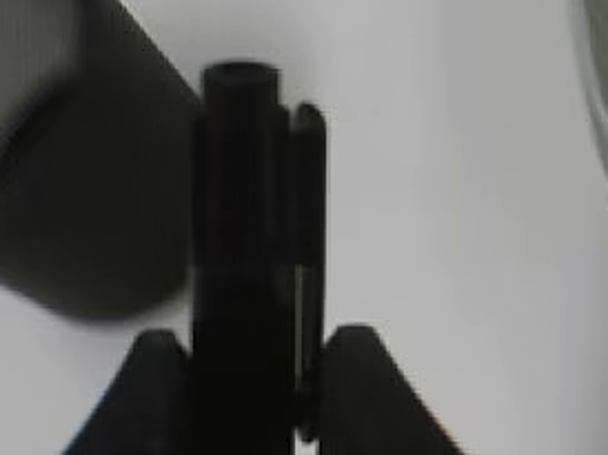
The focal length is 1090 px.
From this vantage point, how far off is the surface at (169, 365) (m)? 0.107
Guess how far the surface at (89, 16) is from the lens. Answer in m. 0.226
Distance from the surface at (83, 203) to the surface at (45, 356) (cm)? 8.2
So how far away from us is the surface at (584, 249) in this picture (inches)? 11.5
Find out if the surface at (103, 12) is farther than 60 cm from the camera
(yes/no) no
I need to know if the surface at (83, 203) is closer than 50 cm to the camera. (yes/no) yes
